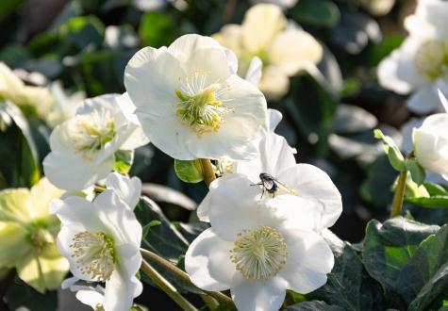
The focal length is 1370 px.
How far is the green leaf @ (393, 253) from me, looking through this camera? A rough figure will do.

0.67 metres

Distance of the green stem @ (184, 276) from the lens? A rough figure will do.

0.64 metres

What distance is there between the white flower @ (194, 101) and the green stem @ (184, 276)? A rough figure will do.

0.08 metres

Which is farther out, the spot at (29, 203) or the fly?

the spot at (29, 203)

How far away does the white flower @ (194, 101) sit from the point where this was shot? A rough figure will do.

0.64 metres

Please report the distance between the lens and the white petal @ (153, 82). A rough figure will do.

0.63 metres

